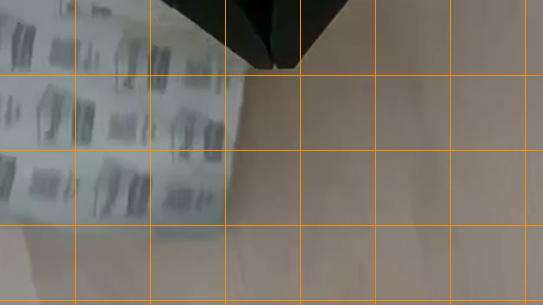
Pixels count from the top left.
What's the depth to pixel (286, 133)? 12.8 cm.
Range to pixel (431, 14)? 13.2 cm.
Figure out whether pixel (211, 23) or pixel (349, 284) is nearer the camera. Pixel (211, 23).
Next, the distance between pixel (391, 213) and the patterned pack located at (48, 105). 8.9 cm.
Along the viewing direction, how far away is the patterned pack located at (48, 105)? 11.8 cm.
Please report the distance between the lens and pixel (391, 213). 13.0 cm.
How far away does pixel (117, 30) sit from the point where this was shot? 11.8 cm.
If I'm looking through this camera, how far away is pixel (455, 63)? 13.2 cm.
